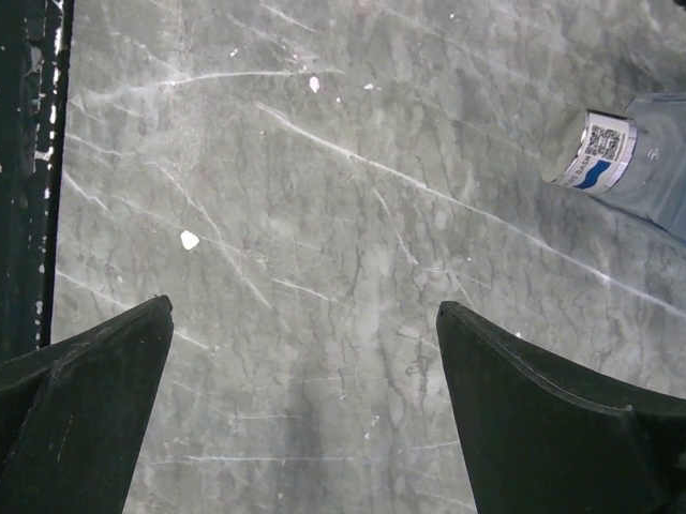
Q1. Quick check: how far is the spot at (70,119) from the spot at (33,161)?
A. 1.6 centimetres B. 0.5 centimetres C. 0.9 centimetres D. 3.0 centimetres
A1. D

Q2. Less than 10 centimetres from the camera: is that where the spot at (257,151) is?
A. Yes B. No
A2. B

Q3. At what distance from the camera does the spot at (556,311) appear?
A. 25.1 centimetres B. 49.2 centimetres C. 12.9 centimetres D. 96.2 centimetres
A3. A

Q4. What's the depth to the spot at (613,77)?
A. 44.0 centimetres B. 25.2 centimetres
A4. B

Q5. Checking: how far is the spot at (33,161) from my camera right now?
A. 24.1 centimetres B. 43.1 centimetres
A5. A

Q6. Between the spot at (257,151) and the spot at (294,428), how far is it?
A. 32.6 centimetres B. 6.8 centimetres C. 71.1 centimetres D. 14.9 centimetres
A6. D

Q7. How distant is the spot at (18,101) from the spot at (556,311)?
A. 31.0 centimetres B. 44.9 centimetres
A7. A

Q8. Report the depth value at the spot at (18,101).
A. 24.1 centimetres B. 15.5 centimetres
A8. A

